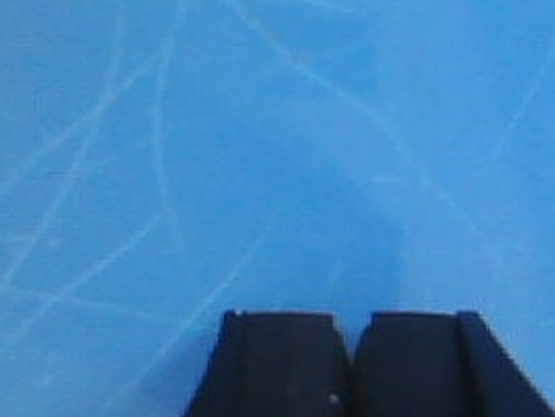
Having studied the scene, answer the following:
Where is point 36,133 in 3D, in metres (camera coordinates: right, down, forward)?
(-0.026, -0.008, 0.116)

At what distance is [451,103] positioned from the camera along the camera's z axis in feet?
0.391

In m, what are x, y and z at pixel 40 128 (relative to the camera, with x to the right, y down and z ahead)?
(-0.026, -0.009, 0.116)

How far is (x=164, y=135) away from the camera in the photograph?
117 millimetres

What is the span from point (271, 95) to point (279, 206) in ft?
0.043

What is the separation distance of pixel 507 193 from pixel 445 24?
0.072ft

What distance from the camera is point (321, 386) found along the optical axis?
0.102m

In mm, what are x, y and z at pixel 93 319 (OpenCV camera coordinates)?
(-21, 13, 122)

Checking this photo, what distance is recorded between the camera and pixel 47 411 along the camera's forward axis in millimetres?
125

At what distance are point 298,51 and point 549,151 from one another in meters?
0.033

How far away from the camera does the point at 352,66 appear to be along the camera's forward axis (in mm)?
117

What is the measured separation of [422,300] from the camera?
12.5cm

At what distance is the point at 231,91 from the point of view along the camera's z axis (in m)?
0.116

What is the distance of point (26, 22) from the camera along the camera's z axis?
0.370 feet

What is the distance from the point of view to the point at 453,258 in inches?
4.90

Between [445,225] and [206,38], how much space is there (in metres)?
0.036
